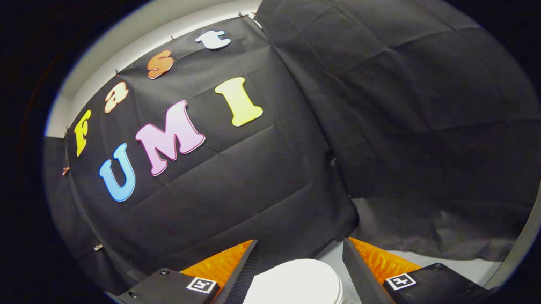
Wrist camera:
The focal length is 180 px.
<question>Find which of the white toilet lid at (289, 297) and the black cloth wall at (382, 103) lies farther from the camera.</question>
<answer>the black cloth wall</answer>
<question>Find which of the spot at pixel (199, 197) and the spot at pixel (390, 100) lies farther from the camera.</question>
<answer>the spot at pixel (199, 197)</answer>
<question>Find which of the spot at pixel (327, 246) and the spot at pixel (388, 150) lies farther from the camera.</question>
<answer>the spot at pixel (327, 246)</answer>
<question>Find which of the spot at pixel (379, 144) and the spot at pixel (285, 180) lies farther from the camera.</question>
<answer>the spot at pixel (285, 180)</answer>
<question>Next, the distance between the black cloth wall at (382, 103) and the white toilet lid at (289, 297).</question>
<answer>around 0.804 m</answer>
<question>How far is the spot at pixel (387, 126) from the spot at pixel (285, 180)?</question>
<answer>around 0.525 m</answer>
